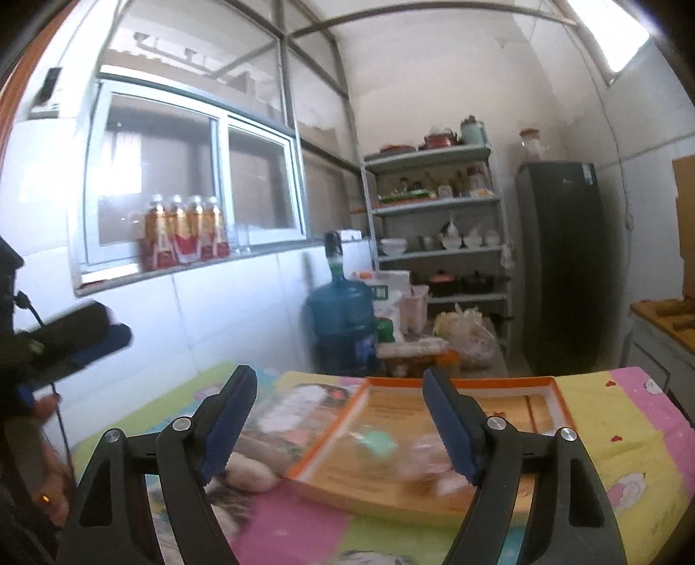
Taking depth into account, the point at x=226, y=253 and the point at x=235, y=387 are 71 centimetres apart.
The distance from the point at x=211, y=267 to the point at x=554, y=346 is 201 centimetres.
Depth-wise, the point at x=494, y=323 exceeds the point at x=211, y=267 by 106 centimetres.
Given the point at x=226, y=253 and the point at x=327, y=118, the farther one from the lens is the point at x=327, y=118.
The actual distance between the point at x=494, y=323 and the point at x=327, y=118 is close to 199 centimetres.
